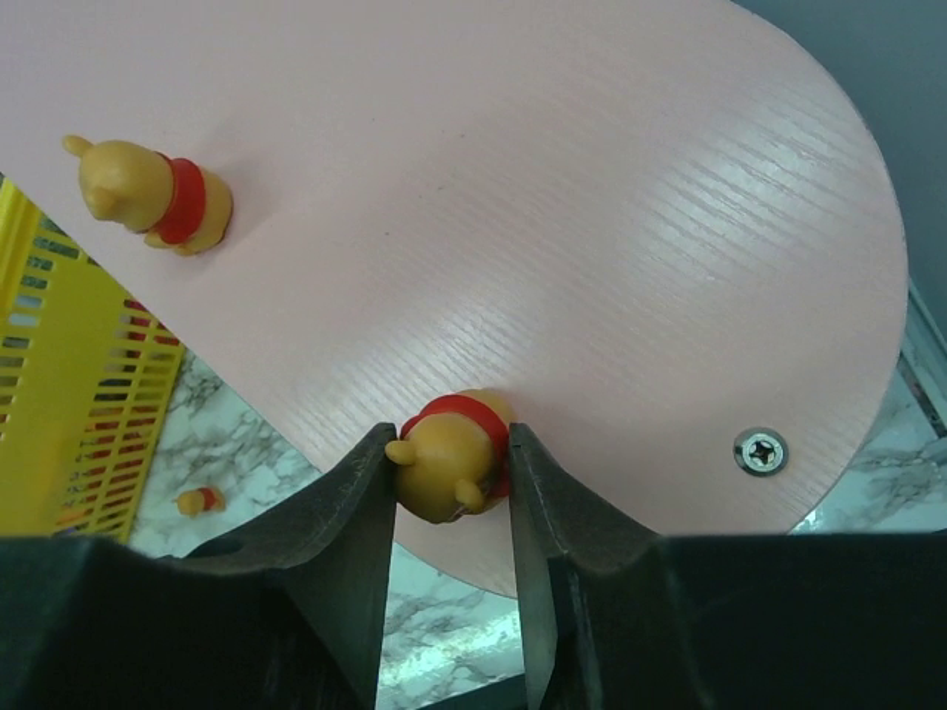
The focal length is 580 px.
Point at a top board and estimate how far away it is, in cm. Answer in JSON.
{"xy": [592, 222], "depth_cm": 16.2}
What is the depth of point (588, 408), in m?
0.161
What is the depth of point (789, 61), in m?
0.147
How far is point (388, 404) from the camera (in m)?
0.181
